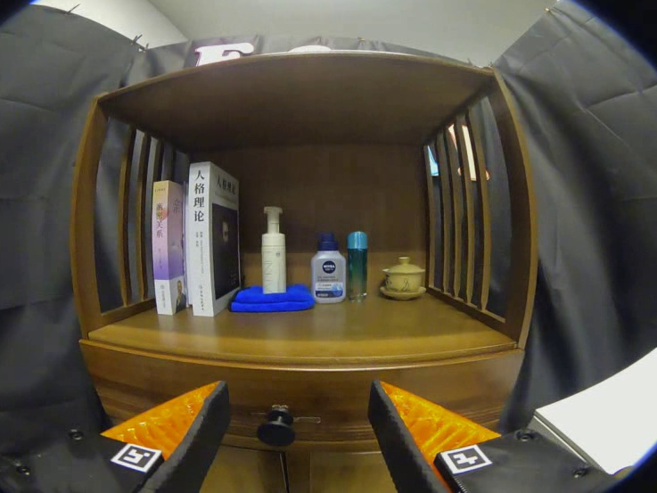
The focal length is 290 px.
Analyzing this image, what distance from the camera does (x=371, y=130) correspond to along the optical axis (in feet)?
1.697

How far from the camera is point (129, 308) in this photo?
0.356 meters

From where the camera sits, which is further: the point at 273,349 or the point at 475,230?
the point at 475,230

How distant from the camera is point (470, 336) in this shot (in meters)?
0.284

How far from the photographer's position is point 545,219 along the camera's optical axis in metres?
0.848

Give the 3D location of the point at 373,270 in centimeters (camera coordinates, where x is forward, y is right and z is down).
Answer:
(60.3, 9.5, 5.6)

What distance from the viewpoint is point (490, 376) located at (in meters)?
0.234

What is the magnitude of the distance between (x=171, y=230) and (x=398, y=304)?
0.390m

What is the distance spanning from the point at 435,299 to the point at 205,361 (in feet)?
1.315

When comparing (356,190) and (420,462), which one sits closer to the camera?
(420,462)

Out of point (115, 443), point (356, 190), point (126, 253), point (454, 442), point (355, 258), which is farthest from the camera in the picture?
point (356, 190)

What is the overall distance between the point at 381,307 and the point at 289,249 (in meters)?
0.243

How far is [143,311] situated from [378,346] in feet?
1.180

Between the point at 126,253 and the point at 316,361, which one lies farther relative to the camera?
the point at 126,253

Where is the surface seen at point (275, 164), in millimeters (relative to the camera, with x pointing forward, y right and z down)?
(602, -110, -205)

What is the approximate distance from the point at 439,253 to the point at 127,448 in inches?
22.99

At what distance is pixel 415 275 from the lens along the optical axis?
497 millimetres

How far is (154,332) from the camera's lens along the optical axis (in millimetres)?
299

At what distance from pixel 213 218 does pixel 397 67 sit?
14.19 inches

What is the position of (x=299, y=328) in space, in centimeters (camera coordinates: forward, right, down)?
(34.4, -3.4, 11.5)

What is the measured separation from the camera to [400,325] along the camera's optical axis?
1.143 ft

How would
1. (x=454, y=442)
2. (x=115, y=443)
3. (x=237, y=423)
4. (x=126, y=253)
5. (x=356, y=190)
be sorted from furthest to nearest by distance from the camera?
(x=356, y=190) > (x=126, y=253) > (x=237, y=423) > (x=454, y=442) > (x=115, y=443)

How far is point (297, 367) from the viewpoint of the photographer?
0.239m
